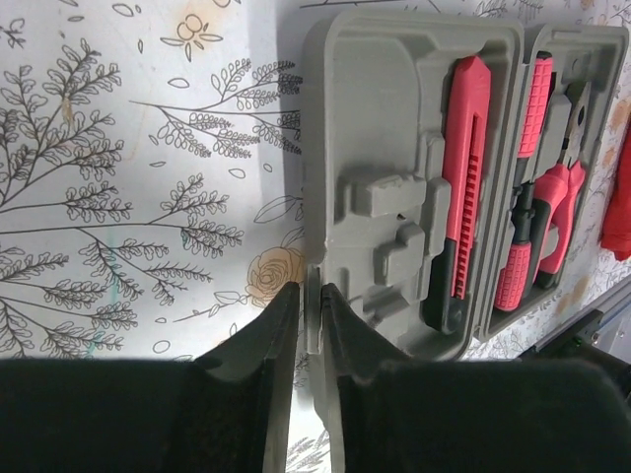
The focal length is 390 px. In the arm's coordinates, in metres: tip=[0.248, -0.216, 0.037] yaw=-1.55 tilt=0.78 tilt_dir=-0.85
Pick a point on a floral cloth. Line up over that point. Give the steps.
Floral cloth: at (152, 201)
Where the gripper would land: (271, 264)
Error right in the picture ≈ -0.044 m
Error up in the picture ≈ 0.037 m
Picture right, in the arm's axes = (cos(yaw), sin(yaw)) = (cos(-1.55), sin(-1.55)) = (0.021, -1.000)
Picture up, in the arm's axes = (-sin(yaw), cos(yaw)) = (1.000, 0.021)
Move = error right · picture right + error up · picture up = -0.044 · (0.021, -1.000) + 0.037 · (1.000, 0.021) = (0.036, 0.045) m
Goal = tip + move = (0.248, -0.216) + (0.036, 0.045) = (0.284, -0.171) m
Length of the move = √(0.036² + 0.045²) = 0.058 m
Lined up before the move (within 0.02 m)? 0.058 ≥ 0.02, so no
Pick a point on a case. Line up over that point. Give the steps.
Case: at (378, 64)
Where the gripper would land: (271, 264)
Error right in the picture ≈ 0.052 m
Error up in the picture ≈ 0.081 m
Picture right, in the arm's axes = (cos(yaw), sin(yaw)) = (cos(-1.55), sin(-1.55)) = (0.021, -1.000)
Picture up, in the arm's axes = (-sin(yaw), cos(yaw)) = (1.000, 0.021)
Move = error right · picture right + error up · picture up = 0.052 · (0.021, -1.000) + 0.081 · (1.000, 0.021) = (0.082, -0.050) m
Goal = tip + move = (0.248, -0.216) + (0.082, -0.050) = (0.330, -0.266) m
Length of the move = √(0.082² + (-0.050)²) = 0.096 m
Lined up before the move (within 0.02 m)? 0.096 ≥ 0.02, so no
